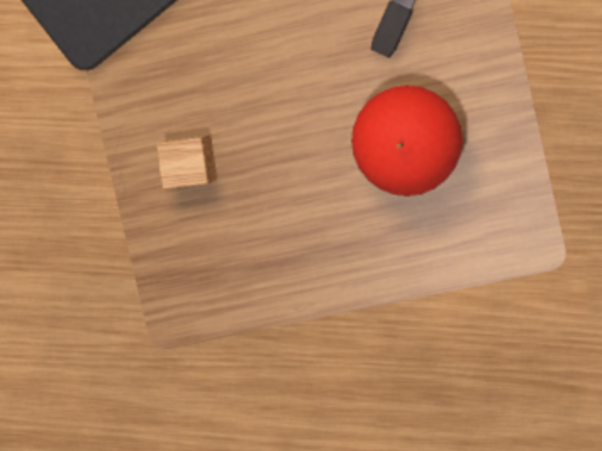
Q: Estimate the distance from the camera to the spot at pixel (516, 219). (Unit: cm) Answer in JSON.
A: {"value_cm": 105.3}
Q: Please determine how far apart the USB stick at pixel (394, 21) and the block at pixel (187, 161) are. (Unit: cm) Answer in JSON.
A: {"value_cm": 14.3}
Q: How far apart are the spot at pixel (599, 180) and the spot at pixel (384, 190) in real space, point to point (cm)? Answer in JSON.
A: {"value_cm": 12.5}
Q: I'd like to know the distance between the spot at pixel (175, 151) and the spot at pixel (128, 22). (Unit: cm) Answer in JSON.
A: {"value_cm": 8.2}
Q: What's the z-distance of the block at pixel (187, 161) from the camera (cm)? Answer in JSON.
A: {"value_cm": 105.3}
